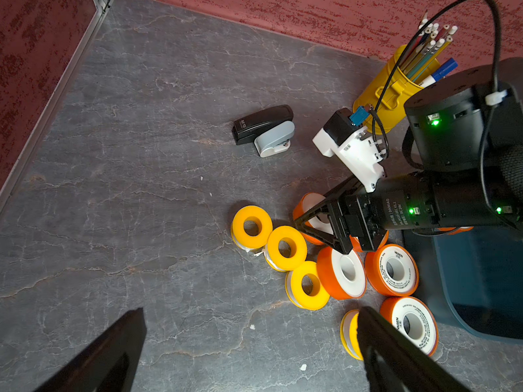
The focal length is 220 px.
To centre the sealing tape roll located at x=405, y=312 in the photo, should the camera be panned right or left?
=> Right
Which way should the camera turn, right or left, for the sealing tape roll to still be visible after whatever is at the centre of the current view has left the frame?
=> Right
